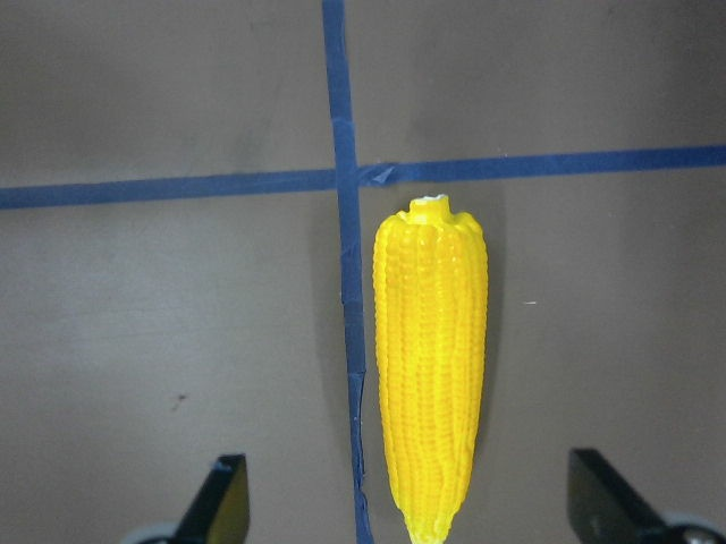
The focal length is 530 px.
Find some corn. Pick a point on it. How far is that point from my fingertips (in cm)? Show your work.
Where the fingertips would meet: pixel (404, 463), depth ≈ 16.0 cm
Corn: pixel (429, 252), depth ≈ 21.6 cm
Forward = object depth − fingertip depth = 21.6 − 16.0 = 5.6 cm
Right of the fingertips ≈ 1.4 cm
Down from the fingertips ≈ -6.7 cm
Total distance = √(forward² + right² + down²) = √(5.6² + 1.4² + (-6.7)²) = 8.8 cm
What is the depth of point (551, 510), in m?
0.303
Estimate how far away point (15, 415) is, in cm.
27.7
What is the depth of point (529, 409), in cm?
28.5
